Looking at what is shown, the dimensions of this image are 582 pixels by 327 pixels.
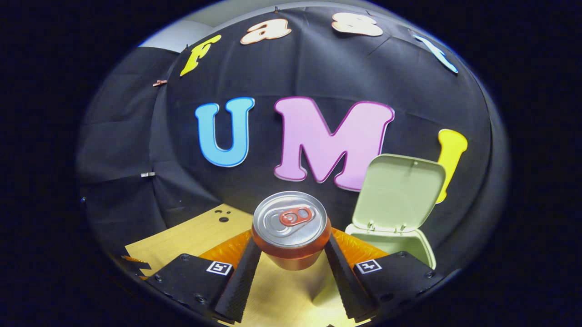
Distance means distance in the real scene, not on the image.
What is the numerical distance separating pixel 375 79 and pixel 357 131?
197mm

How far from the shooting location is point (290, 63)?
0.346 metres

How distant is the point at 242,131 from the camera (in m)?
0.482

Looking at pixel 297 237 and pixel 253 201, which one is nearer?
pixel 297 237

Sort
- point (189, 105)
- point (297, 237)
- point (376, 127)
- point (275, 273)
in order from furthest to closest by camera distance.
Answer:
point (189, 105) → point (275, 273) → point (376, 127) → point (297, 237)

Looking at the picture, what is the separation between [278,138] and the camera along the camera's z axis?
1.501 feet

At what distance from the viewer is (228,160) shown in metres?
0.550

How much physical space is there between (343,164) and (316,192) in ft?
0.477

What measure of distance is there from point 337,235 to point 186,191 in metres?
0.912

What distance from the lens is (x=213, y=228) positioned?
1.932 ft

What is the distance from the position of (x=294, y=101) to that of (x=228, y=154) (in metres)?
0.335

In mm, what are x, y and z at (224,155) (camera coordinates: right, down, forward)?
(-266, -60, 542)

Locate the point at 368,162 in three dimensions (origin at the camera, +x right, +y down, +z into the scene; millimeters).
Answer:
(224, -17, 379)

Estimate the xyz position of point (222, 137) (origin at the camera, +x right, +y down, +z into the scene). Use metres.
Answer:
(-0.268, -0.136, 0.512)

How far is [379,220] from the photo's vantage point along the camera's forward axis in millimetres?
254

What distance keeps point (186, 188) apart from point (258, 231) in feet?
2.831

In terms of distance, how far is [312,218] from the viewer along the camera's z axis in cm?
10.6

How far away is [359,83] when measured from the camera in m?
0.310

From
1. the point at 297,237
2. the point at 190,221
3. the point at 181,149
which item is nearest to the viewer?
the point at 297,237

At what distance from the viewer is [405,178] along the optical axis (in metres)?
0.219

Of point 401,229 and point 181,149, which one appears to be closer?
point 401,229

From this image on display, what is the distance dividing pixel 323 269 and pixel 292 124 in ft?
1.910

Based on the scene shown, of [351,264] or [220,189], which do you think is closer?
[351,264]
